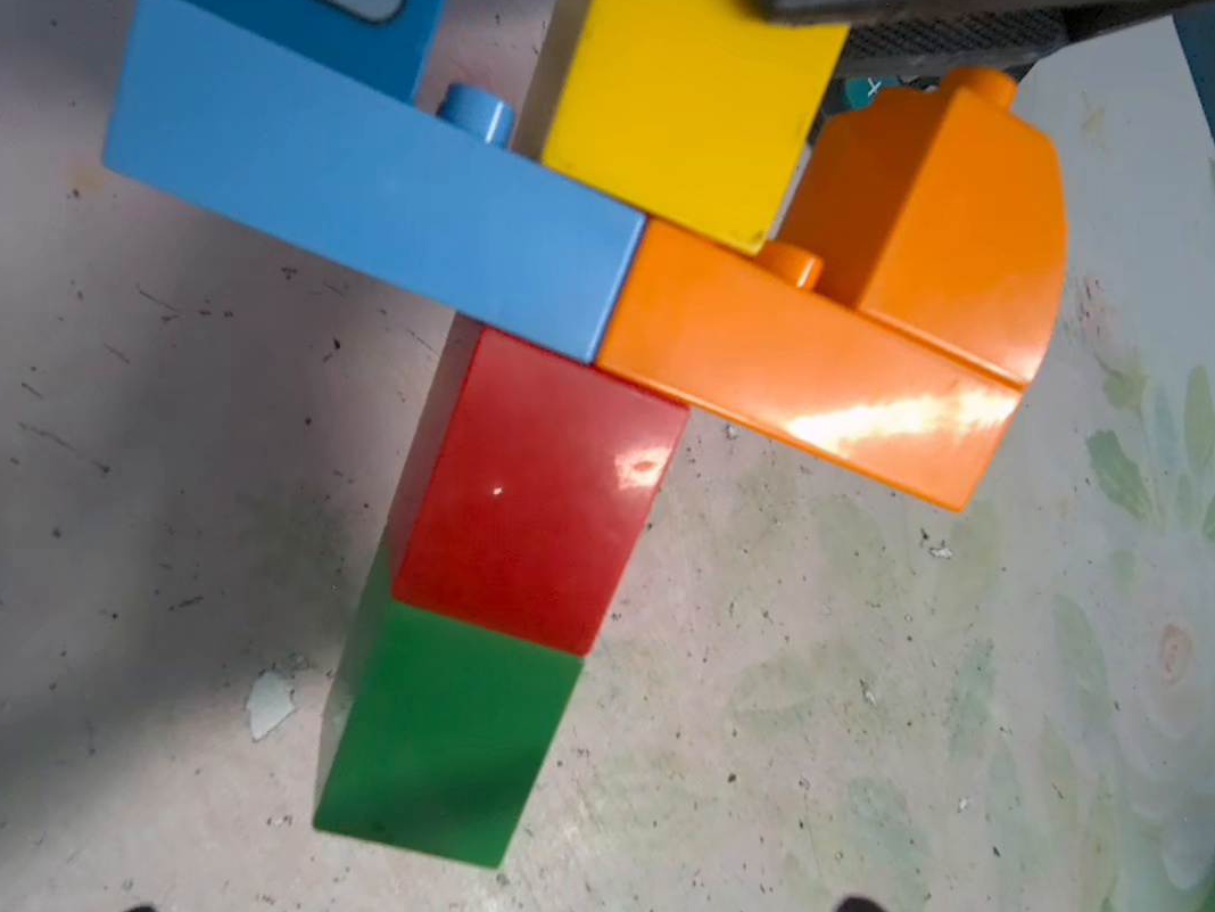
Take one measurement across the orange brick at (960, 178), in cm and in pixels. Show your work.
Actual size ≈ 3.4 cm
Opposite edges: (894, 332), (1005, 77)
Size in the image = √((1005 - 894)² + (332 - 77)²) = 278 px
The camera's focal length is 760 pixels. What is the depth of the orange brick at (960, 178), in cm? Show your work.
Distance from the camera = focal length · actual size / size in the image = 760 · 3.4 / 278 = 9.3 cm
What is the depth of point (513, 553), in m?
0.105
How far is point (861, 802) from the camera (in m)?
0.232
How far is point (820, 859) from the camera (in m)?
0.222
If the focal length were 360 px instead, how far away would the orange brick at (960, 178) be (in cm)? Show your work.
Distance from the camera = focal length · actual size / size in the image = 360 · 3.4 / 278 = 4.4 cm
